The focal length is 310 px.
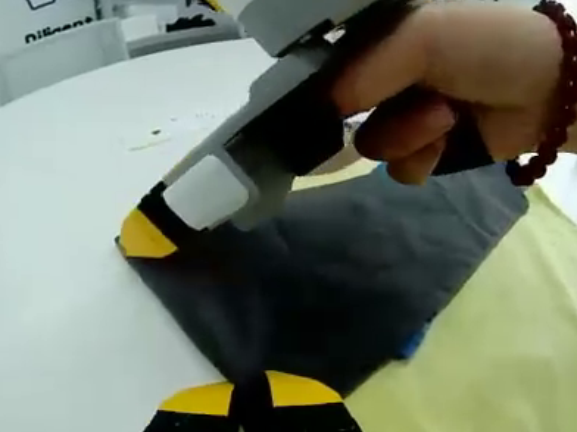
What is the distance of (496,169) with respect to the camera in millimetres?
267

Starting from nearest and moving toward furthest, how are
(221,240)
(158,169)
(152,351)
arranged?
(152,351), (221,240), (158,169)

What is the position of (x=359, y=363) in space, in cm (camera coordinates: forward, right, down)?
(12.0, 3.2, 6.1)

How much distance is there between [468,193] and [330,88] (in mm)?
193

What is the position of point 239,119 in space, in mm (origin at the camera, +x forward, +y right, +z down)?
(92, -14, -30)

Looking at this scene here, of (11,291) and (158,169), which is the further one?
(158,169)

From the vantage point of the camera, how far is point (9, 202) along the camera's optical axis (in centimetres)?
20.5

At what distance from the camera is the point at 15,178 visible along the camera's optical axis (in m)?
0.237

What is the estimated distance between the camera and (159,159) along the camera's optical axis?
257mm

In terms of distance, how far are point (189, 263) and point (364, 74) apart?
124 mm

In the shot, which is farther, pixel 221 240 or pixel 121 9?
pixel 121 9

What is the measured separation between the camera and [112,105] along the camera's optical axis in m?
0.387

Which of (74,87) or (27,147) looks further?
(74,87)

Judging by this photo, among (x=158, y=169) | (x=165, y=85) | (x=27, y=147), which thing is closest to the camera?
(x=158, y=169)

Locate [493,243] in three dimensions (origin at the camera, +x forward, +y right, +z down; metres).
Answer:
(0.189, 0.150, 0.016)

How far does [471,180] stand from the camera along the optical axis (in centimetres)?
24.3

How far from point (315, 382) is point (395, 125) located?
0.093 meters

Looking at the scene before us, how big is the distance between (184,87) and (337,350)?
0.440 m

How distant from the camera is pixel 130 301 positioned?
5.61 inches

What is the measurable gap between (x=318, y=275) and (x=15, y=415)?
169 mm

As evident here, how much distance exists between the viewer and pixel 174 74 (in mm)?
510

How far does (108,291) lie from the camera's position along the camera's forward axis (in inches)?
5.72

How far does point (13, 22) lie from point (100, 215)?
242.3cm
